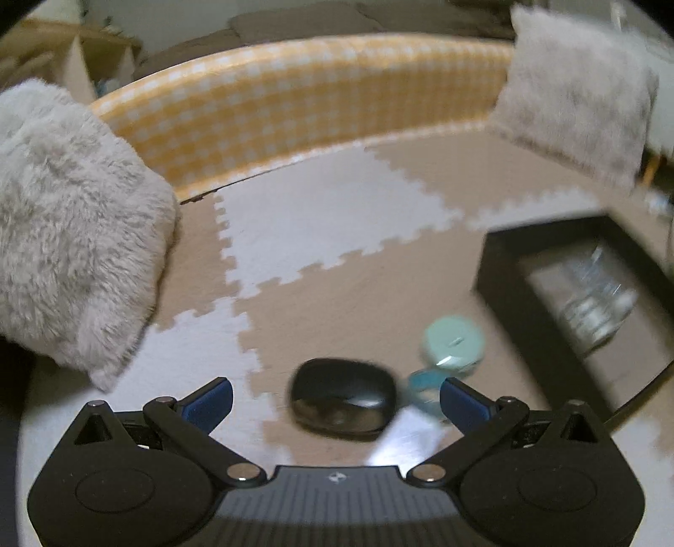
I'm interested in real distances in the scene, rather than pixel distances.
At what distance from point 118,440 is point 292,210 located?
0.392m

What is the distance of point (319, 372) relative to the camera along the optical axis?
215mm

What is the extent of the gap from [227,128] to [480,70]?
20.42 inches

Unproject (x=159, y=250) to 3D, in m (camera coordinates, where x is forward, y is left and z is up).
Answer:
(0.332, 0.213, 0.068)

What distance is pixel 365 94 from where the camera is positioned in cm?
45.7

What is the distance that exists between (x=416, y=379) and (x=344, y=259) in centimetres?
16.5

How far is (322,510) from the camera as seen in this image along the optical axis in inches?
1.94

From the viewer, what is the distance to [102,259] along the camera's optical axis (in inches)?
9.63

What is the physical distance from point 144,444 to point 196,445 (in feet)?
0.097

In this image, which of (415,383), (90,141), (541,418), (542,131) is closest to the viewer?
(541,418)

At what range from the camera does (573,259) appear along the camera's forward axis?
27.4 centimetres

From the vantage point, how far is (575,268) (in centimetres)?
26.9

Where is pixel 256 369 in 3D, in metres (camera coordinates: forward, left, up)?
(0.255, 0.066, -0.052)

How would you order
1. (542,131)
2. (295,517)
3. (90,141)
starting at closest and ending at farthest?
(295,517), (90,141), (542,131)

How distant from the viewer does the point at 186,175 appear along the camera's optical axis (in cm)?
47.1

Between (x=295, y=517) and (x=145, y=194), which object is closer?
(x=295, y=517)

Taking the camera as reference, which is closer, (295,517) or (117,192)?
(295,517)

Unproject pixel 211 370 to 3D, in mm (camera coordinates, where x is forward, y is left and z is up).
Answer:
(259, 110, -56)

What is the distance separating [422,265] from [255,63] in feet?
1.278

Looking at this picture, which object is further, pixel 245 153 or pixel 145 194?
pixel 245 153

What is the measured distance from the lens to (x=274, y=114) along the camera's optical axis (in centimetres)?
43.8

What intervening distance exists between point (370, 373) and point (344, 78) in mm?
469

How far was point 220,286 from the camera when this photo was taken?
32.9 centimetres
